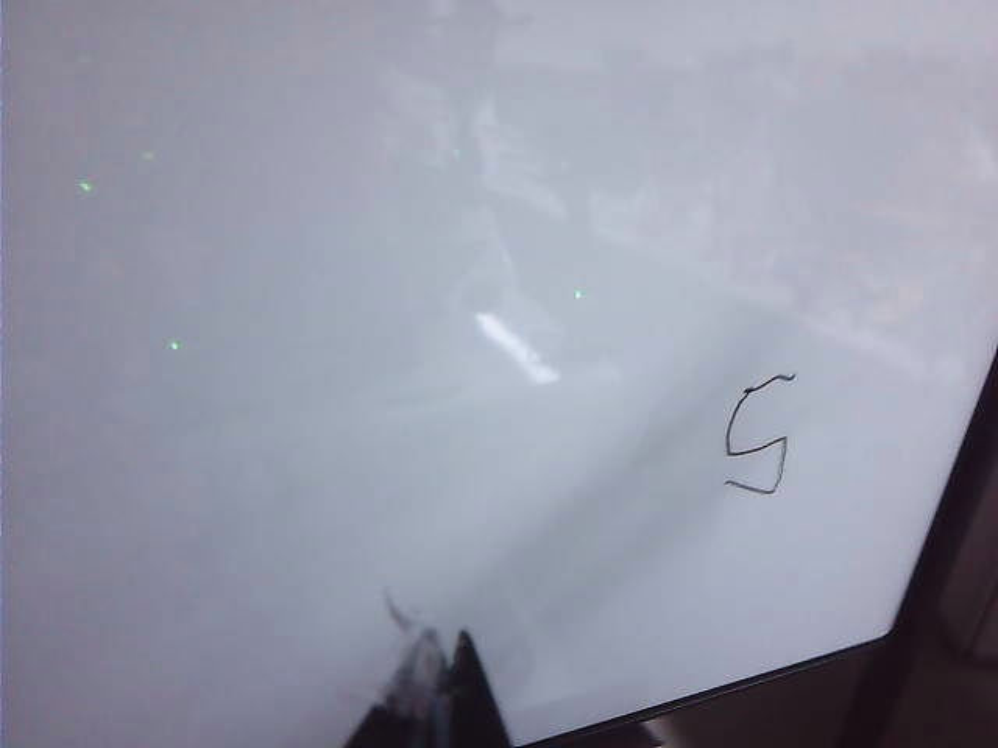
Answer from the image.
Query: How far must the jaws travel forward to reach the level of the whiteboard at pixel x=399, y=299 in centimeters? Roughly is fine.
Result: Ignoring sideways offset, the whiteboard is ahead of the fingertips along the tool axis by 31 centimetres.
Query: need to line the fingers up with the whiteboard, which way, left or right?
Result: Measured against the claw, the whiteboard lies left.
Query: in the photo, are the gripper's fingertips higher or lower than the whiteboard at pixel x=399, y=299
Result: In the photo, the gripper's fingertips appear lower than the whiteboard at pixel x=399, y=299.
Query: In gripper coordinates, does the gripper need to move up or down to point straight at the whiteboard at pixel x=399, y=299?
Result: For pointing at the whiteboard at pixel x=399, y=299, the required vertical shift in the end effector's frame is down.
